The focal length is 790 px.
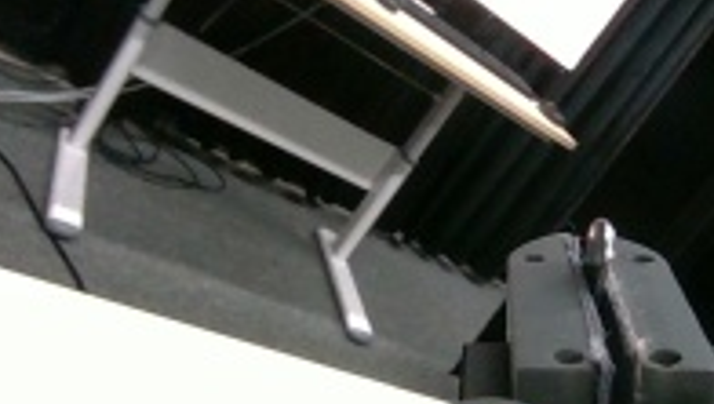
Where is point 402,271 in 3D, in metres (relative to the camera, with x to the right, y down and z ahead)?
(0.158, 0.229, 2.623)

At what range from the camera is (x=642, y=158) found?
5.252ft

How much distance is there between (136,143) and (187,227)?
0.368 m

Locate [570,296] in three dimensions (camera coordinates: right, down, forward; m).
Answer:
(0.026, 0.012, 0.094)

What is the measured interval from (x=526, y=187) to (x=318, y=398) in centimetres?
226.6

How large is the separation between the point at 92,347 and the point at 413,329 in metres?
1.884

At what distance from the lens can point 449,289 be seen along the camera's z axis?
107.53 inches

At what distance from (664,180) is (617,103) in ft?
3.523

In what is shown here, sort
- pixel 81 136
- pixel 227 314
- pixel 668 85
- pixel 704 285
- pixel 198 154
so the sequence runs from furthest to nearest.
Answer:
pixel 198 154 → pixel 81 136 → pixel 227 314 → pixel 704 285 → pixel 668 85

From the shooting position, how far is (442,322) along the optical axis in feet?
8.064

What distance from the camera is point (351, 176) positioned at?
7.553ft

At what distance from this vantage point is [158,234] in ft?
6.537

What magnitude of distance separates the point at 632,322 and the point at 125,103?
244.7 cm

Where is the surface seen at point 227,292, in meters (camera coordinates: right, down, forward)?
(-0.292, 0.217, 1.940)

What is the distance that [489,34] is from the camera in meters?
2.189

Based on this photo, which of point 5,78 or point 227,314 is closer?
point 227,314

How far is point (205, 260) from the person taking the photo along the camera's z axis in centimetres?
201.6

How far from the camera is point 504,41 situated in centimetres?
220.5

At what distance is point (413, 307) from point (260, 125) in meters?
0.718

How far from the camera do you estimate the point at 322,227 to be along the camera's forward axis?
8.252ft

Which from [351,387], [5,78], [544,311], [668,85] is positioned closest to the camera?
[544,311]

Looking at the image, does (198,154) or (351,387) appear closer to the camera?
(351,387)
